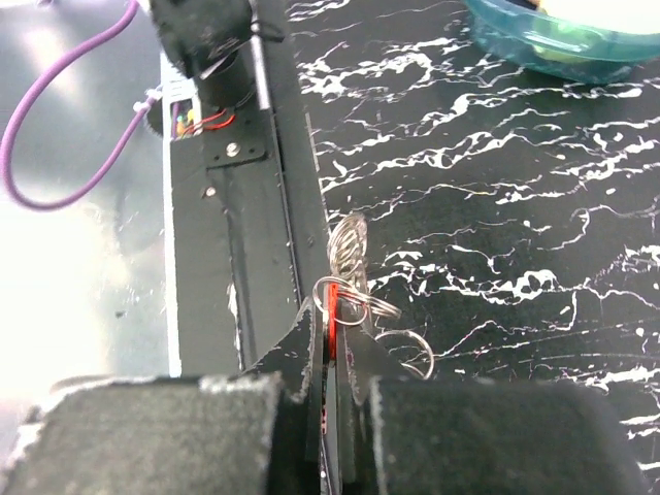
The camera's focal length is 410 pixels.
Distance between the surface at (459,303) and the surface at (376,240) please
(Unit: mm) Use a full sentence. The direct distance between the surface at (459,303) and the surface at (376,240) works out to 100 mm.
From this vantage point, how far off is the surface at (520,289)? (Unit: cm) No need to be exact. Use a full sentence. From the lens, the surface at (520,289) is about 38 cm away.
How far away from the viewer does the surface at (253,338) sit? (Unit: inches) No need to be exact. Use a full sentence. The z-distance from the camera to the surface at (253,338) is 15 in.
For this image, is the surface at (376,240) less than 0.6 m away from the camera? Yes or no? yes
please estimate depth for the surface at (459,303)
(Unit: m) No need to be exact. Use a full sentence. In this image, the depth of the surface at (459,303) is roughly 0.38 m.
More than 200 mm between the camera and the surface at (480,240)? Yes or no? yes
